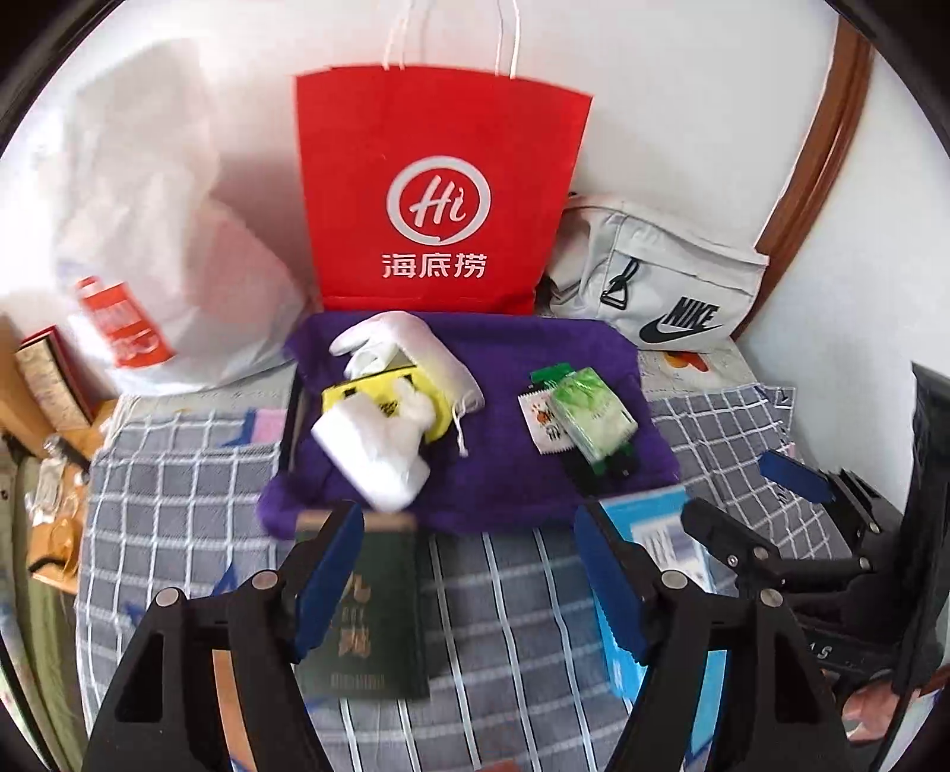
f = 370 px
Width-wise, the green tissue pack comes in at 0.081 meters.
The distance between the lens and the dark green book is 0.166 meters.
The distance between the lens and the green tissue pack is 0.307 meters.
The camera sees the white plastic bag at (186, 304) at a depth of 0.196 meters.
The red paper bag at (437, 175) is at a depth of 0.242 meters.
